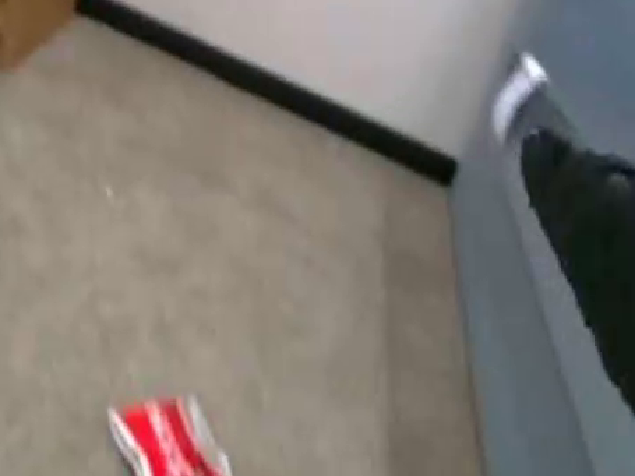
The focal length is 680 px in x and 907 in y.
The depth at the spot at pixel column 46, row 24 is 1207 millimetres.
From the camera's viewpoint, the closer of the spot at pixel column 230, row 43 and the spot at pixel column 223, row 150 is the spot at pixel column 223, row 150.
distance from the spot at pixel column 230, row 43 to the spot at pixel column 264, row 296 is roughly 573 millimetres
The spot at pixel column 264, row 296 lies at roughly 947 millimetres from the camera.
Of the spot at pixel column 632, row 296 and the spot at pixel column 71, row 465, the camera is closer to the spot at pixel column 632, row 296.
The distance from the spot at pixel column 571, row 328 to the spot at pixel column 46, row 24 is 969 millimetres.
